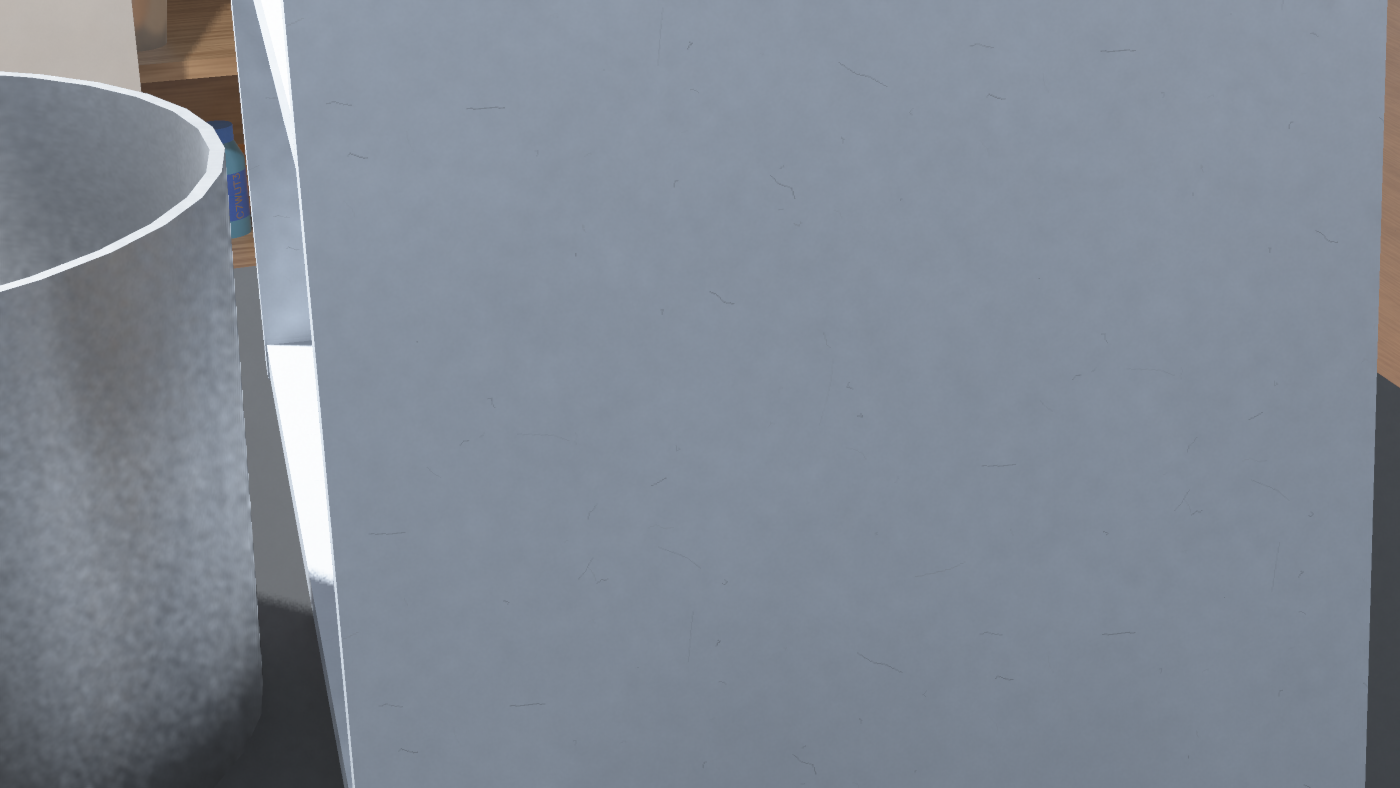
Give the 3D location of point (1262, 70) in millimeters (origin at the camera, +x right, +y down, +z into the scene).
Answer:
(95, -55, 539)

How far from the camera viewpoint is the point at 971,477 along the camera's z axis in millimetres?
554

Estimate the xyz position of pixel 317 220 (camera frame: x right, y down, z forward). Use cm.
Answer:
(-6.2, -2.8, 51.8)

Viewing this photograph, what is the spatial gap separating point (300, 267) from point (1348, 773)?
13.86 inches

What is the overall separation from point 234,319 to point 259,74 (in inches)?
7.98

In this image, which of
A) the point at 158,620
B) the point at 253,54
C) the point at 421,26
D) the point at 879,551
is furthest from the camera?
the point at 253,54

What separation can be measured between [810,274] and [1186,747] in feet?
0.39

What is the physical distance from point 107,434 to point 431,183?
9.2cm

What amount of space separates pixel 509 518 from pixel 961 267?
0.09 metres

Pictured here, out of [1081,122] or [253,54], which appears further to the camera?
[253,54]

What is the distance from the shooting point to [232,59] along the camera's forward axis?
255.0 centimetres

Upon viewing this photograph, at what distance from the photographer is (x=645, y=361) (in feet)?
1.76

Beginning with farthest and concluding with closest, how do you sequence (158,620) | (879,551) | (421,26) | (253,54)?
(253,54)
(158,620)
(879,551)
(421,26)

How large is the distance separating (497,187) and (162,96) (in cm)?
236.4

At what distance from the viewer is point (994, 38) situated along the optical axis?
52.9cm

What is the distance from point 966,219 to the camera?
21.20 inches

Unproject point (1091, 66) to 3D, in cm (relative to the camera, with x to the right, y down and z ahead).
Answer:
(6.6, -5.5, 53.4)

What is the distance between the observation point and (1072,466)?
0.56m

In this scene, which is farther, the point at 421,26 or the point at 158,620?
the point at 158,620

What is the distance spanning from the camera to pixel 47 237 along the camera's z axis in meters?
0.70

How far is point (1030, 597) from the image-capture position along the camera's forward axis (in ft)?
1.85

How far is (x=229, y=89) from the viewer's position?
2841 millimetres
